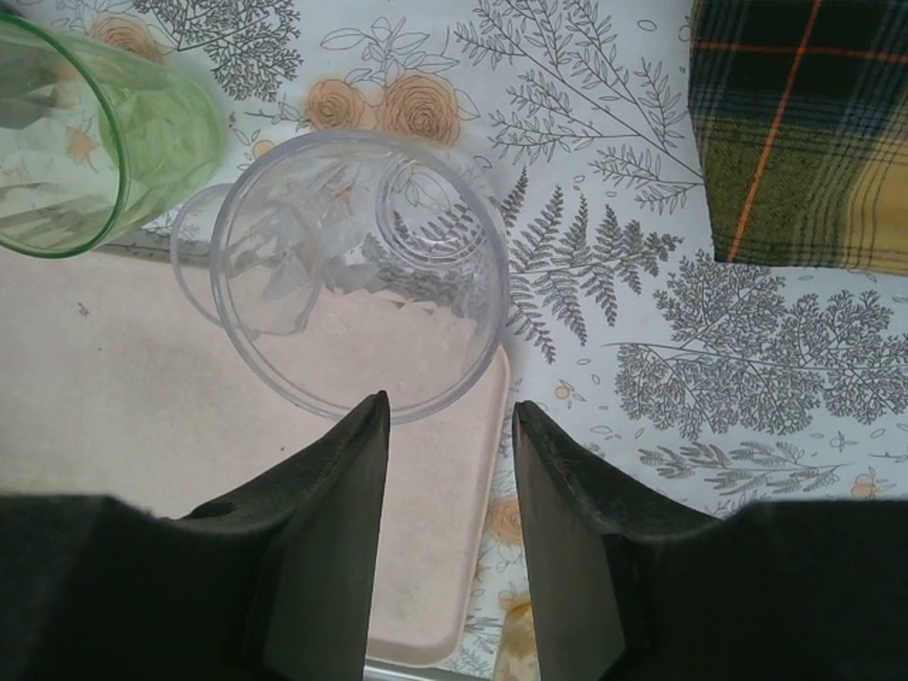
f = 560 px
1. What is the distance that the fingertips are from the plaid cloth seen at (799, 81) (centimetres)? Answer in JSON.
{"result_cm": 17.6}
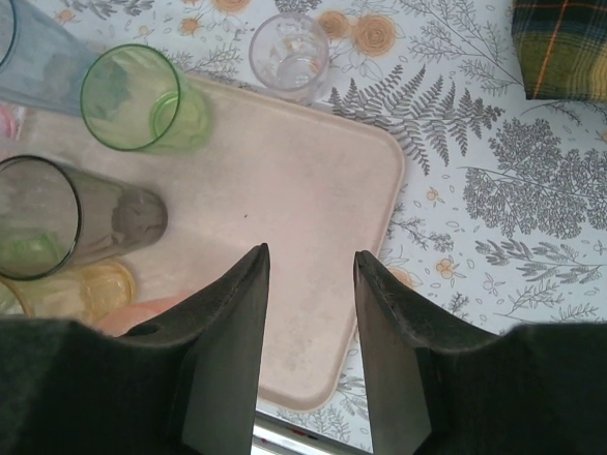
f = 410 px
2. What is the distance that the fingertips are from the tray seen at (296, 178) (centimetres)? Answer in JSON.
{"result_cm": 23.8}
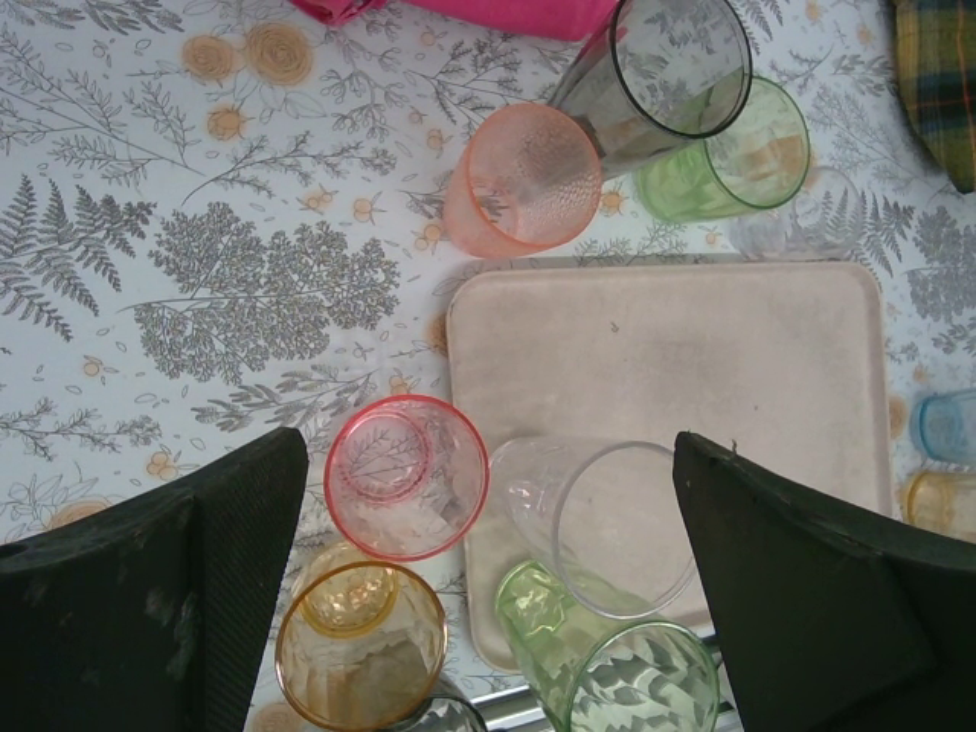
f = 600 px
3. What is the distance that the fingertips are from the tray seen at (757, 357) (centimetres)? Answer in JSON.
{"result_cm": 39.1}
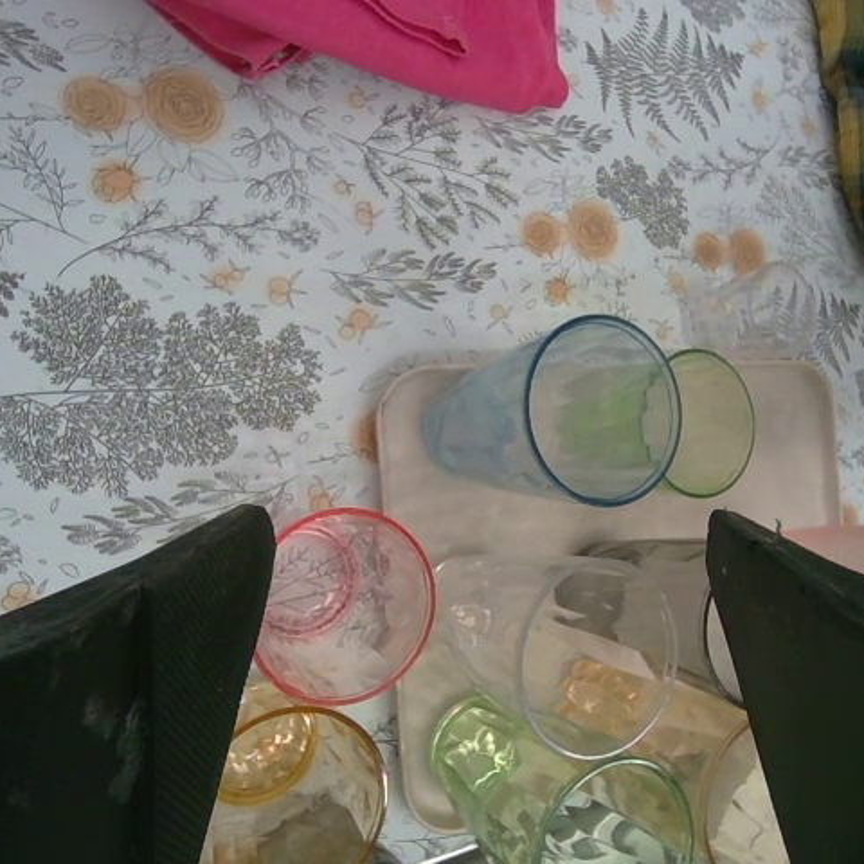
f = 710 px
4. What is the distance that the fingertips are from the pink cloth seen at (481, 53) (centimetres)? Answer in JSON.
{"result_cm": 36.5}
